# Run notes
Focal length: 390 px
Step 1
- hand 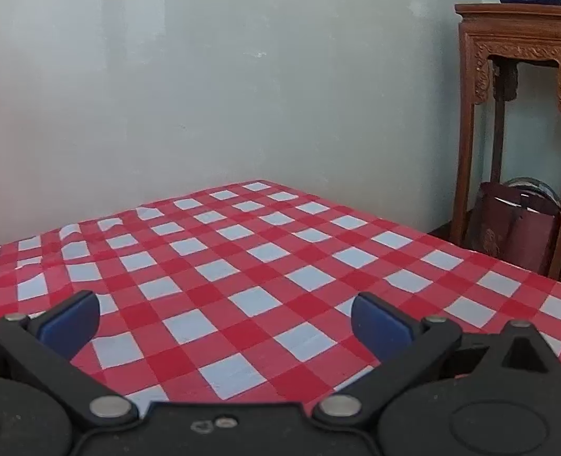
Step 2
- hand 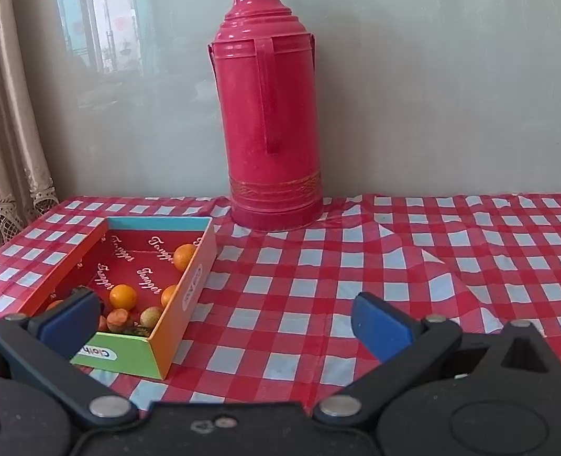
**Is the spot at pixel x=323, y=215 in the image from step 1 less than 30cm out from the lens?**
no

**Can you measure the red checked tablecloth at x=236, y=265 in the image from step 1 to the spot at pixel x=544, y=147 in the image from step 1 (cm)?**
~105.9cm

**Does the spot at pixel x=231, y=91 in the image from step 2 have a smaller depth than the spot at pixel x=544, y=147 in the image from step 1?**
yes

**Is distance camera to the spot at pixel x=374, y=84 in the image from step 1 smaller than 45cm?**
no

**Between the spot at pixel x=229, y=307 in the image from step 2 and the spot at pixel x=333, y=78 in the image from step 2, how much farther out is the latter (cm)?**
~17.6cm

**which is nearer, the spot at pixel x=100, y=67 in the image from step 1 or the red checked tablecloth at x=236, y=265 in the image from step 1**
the red checked tablecloth at x=236, y=265 in the image from step 1

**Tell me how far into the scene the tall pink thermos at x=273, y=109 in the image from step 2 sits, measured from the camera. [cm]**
~49.7cm

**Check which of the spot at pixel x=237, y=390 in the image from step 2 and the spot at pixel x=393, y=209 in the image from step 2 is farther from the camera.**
the spot at pixel x=393, y=209 in the image from step 2

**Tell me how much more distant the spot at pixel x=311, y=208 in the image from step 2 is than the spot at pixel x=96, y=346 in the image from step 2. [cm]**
~27.4cm

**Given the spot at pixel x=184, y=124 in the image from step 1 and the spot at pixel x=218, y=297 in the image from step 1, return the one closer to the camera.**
the spot at pixel x=218, y=297 in the image from step 1

